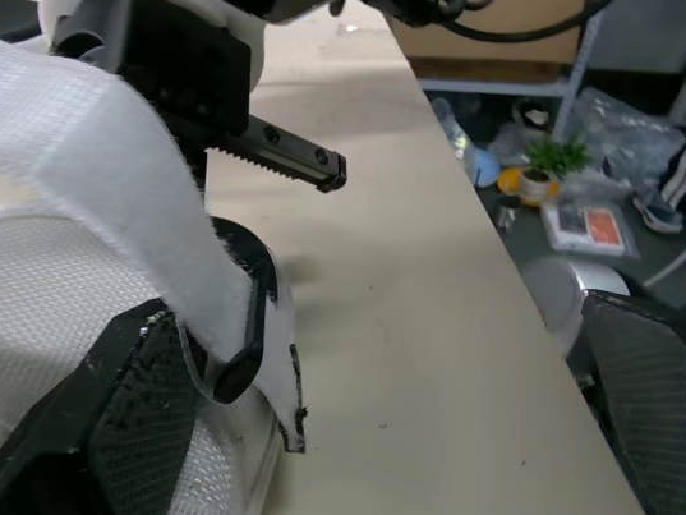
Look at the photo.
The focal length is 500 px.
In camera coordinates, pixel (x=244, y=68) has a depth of 14.1cm.
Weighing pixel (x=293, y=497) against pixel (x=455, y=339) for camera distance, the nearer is pixel (x=293, y=497).
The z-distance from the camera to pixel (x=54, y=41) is 14.0cm.
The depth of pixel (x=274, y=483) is 12.3cm.
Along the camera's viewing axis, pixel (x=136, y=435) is 6.6cm out.
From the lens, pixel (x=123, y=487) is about 6.3cm away.
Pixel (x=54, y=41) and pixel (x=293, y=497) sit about 13.7cm from each other.
